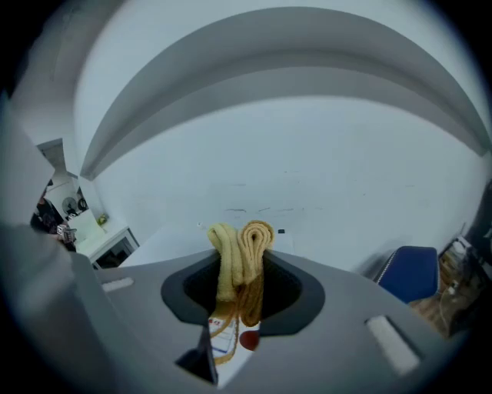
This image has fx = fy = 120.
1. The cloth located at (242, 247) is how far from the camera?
3.6 inches
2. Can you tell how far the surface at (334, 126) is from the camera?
9.9 inches
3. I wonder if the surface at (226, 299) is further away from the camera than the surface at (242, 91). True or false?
False
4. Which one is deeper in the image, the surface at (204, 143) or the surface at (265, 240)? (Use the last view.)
The surface at (204, 143)
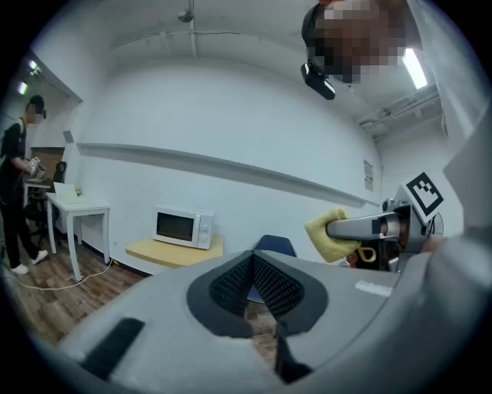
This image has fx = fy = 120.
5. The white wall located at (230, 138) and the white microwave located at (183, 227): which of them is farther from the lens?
The white wall
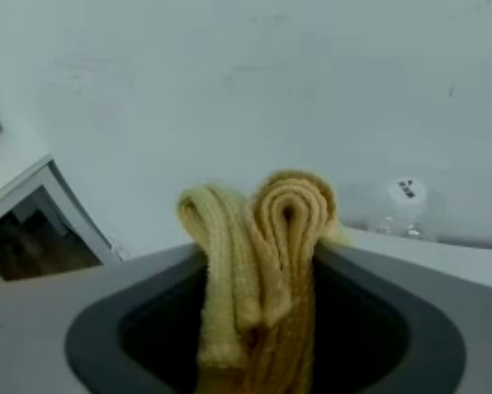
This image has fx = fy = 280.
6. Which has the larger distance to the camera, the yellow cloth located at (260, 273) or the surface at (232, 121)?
The surface at (232, 121)
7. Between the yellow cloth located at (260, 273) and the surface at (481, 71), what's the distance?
8.2 inches
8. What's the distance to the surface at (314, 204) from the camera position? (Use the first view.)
13.6 inches
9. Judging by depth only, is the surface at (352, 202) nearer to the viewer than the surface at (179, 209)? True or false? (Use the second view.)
False
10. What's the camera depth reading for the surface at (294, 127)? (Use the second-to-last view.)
51.1 inches
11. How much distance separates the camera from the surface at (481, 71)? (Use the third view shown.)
6.0 inches
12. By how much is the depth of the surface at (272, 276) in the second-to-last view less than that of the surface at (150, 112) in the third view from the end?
11.4 inches
